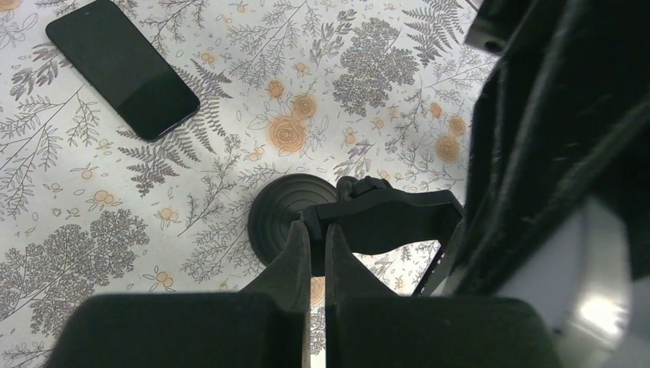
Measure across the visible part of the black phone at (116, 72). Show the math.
True size ≈ 7.1 cm
Opposite edges: (97, 90), (149, 43)
Apparent size = √((149 − 97)² + (90 − 43)²) = 70 px
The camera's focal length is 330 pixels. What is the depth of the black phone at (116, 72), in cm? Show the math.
Depth = focal length × true size ÷ apparent size = 330 × 7.1 ÷ 70 = 33.5 cm
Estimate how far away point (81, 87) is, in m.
0.321
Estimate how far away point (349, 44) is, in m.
0.429
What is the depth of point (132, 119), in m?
0.325
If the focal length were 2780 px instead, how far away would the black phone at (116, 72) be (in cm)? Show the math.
Depth = focal length × true size ÷ apparent size = 2780 × 7.1 ÷ 70 = 282.0 cm
